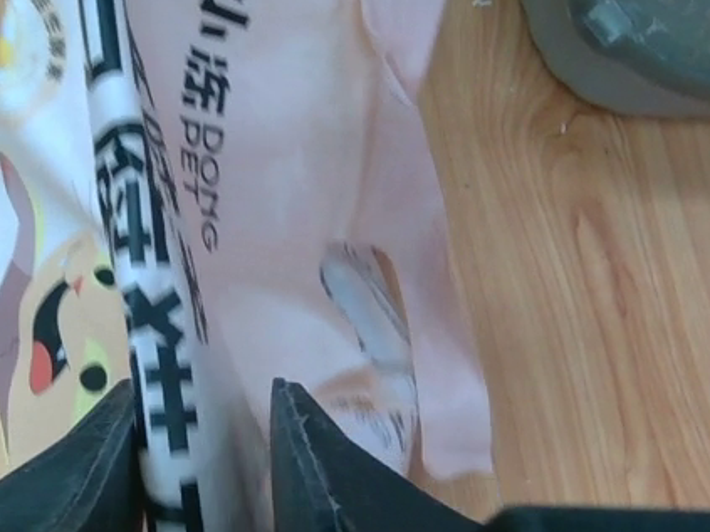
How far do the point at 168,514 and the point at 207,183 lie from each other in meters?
0.08

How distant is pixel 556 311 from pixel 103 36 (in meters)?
0.24

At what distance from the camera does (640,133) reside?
0.34 m

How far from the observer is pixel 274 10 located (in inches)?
7.01

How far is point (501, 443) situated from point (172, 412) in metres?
0.22

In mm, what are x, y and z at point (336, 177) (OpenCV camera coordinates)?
(-6, -23, 192)

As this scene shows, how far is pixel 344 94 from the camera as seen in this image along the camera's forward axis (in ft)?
0.63

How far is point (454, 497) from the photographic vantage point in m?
0.29

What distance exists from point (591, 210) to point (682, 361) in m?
0.07

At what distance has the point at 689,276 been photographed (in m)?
0.34

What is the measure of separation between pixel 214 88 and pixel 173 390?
0.09m

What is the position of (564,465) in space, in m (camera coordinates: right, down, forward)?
(0.082, 0.081, 0.306)

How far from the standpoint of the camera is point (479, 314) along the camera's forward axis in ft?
1.02

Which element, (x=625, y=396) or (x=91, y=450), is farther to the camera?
(x=625, y=396)

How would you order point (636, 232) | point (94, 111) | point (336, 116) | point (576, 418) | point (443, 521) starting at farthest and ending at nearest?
point (636, 232) > point (576, 418) > point (336, 116) > point (94, 111) > point (443, 521)

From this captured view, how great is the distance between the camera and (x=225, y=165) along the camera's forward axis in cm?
17.0

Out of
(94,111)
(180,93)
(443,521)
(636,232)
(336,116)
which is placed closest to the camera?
(443,521)

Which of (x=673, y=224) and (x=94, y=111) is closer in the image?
(x=94, y=111)

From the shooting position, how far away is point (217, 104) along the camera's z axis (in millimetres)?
171

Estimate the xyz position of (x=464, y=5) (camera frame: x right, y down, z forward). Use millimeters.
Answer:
(45, -112, 336)

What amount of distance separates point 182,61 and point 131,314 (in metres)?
0.08

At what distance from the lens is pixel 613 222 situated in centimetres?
33.2

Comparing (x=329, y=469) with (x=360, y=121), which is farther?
(x=360, y=121)
